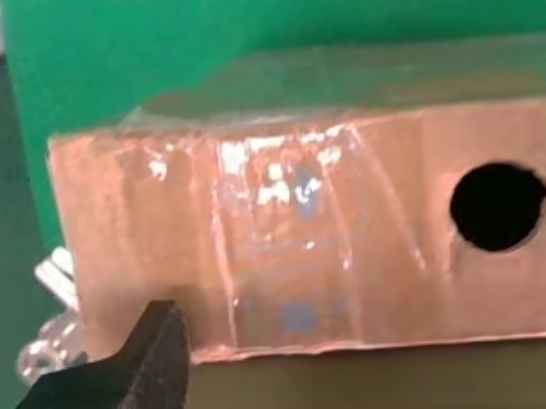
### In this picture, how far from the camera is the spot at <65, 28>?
~0.42 m

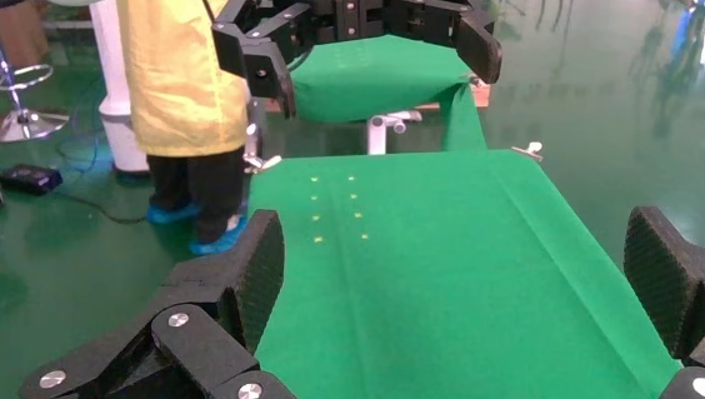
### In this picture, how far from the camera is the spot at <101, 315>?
~1.67 m

